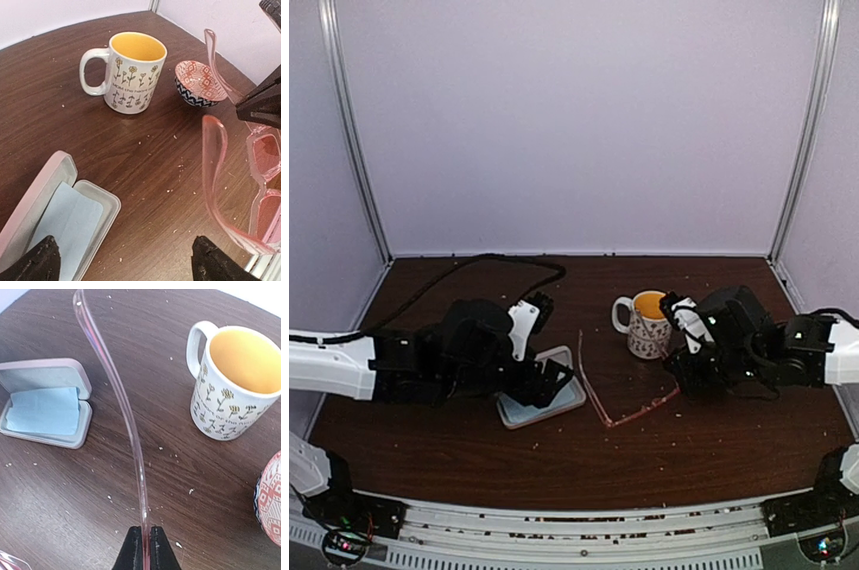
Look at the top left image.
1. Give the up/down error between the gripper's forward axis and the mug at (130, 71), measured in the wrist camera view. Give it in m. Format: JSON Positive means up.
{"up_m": 0.075}
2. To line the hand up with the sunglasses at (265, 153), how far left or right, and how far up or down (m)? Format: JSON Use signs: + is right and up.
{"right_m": 0.155, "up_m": 0.006}
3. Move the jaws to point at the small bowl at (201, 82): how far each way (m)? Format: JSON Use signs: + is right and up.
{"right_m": 0.169, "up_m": 0.052}
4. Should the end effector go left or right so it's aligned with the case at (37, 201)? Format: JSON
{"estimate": "left"}
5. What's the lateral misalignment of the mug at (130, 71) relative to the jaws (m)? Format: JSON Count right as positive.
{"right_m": 0.005}
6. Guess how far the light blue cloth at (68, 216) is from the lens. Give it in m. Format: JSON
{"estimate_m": 0.235}
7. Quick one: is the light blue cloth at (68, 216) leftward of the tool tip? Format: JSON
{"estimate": true}
